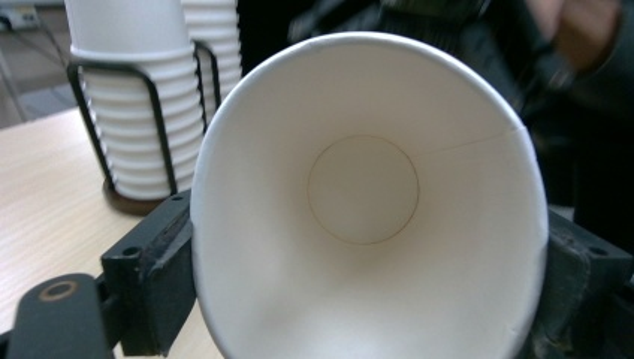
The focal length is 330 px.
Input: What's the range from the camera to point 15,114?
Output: 145.7cm.
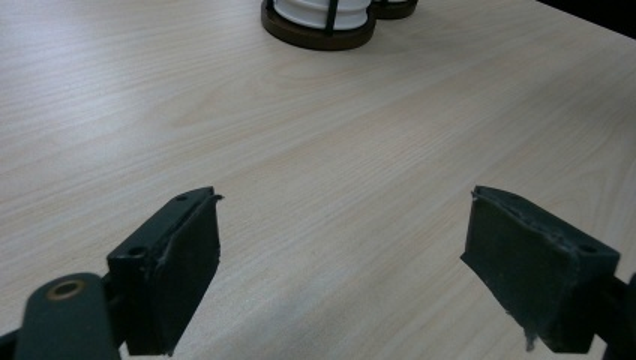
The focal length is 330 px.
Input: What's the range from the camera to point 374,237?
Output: 15.5cm.
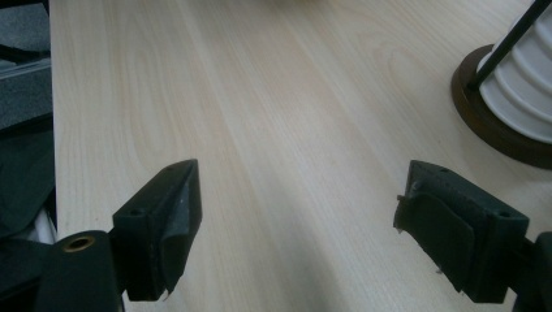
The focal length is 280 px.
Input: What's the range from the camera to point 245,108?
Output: 19.9cm.
